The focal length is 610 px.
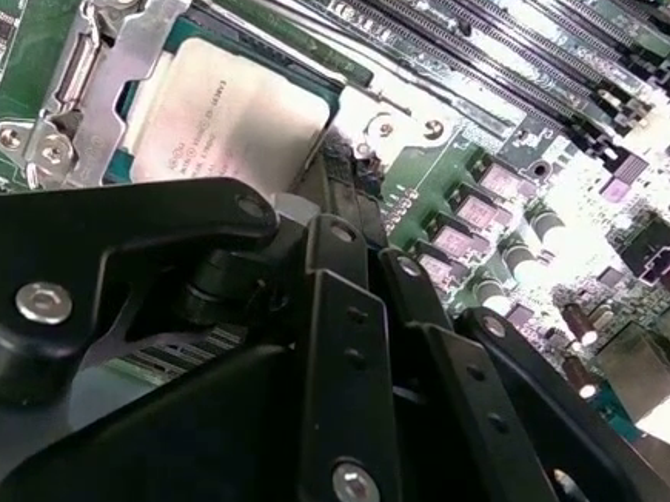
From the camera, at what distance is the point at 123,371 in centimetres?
19.7

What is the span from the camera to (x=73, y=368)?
2.76 inches

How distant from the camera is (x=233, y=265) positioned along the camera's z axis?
105 mm

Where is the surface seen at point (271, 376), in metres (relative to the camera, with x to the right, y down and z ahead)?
(-0.008, 0.017, 0.082)

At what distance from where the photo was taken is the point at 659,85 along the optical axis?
0.461ft

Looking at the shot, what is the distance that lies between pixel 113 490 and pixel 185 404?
0.015m

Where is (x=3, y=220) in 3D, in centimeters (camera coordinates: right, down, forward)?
(-4.3, -0.4, 7.6)

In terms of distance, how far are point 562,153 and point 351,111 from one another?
5.9cm

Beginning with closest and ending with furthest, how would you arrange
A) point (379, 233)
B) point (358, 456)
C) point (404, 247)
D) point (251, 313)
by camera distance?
point (358, 456), point (251, 313), point (379, 233), point (404, 247)

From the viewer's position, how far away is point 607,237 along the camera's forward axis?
0.178 meters

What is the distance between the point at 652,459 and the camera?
0.197m

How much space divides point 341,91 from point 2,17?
82mm

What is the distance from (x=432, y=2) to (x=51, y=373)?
0.114 metres

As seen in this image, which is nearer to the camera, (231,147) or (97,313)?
(97,313)

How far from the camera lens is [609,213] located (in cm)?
17.4

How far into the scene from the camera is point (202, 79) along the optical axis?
0.456 ft

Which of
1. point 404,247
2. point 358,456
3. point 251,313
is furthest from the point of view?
point 404,247

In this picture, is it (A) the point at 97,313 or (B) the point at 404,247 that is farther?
(B) the point at 404,247

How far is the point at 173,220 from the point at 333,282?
27mm

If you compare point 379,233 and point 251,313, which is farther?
point 379,233

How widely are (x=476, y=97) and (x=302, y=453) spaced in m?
0.113

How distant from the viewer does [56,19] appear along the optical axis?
0.137 m

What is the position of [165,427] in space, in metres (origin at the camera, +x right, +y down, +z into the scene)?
(-0.019, 0.020, 0.067)
